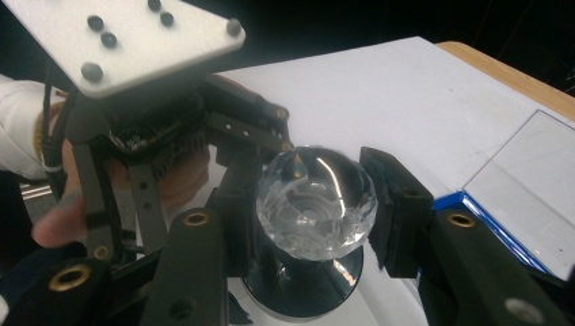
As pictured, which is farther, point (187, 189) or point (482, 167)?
point (482, 167)

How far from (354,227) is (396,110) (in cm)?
32.2

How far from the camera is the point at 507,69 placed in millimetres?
483

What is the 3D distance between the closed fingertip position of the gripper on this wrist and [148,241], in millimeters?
71

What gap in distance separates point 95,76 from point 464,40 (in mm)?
1540

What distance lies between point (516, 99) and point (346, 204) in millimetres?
428

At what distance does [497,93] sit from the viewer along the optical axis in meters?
0.399

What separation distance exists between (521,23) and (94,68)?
1507mm

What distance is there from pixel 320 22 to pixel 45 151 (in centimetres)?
109.2

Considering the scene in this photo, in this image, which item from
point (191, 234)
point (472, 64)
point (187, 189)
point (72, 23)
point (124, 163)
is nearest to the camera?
point (191, 234)

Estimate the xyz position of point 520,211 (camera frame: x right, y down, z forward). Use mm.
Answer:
(208, 42, 260)

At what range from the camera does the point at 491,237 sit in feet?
0.215

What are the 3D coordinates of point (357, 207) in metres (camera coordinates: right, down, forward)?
(0.021, 0.013, 0.087)

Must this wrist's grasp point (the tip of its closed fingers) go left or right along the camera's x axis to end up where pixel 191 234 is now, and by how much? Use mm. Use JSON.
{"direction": "left", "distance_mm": 31}

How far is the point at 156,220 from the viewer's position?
12.5 cm

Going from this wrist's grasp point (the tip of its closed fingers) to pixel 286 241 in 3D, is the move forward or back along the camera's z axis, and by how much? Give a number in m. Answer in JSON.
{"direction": "back", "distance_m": 0.029}

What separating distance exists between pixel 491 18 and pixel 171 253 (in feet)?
4.998

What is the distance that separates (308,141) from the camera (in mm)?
329

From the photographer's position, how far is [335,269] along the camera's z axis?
10.0 cm

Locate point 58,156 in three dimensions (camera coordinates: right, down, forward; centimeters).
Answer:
(-14.1, -0.4, 18.1)

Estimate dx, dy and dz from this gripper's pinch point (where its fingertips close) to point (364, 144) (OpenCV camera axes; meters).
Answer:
(0.077, -0.029, 0.213)

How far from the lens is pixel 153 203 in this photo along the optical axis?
127 mm

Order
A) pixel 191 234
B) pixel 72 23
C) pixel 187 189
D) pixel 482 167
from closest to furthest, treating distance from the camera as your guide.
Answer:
pixel 191 234 < pixel 72 23 < pixel 187 189 < pixel 482 167

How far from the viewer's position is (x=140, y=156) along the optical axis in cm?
13.6

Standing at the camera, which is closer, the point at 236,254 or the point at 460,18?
the point at 236,254

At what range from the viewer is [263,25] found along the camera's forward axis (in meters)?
0.984

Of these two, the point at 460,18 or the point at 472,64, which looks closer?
the point at 472,64
